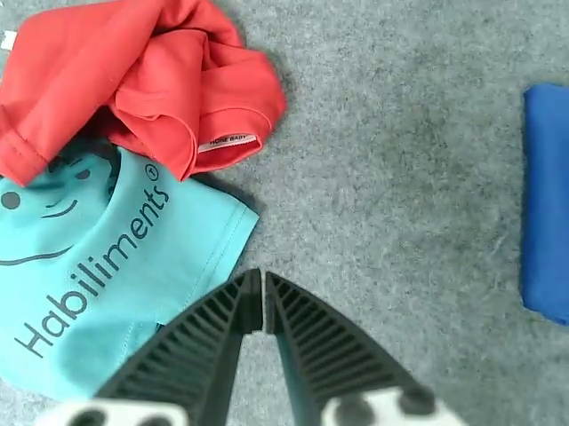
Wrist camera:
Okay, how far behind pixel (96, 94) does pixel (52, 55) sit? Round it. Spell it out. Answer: Five centimetres.
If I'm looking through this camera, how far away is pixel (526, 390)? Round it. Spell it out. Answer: Twenty-six centimetres.
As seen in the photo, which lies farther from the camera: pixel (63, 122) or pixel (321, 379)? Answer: Pixel (63, 122).
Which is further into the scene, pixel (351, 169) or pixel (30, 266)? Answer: Pixel (351, 169).
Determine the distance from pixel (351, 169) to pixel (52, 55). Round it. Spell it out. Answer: Twenty-three centimetres.
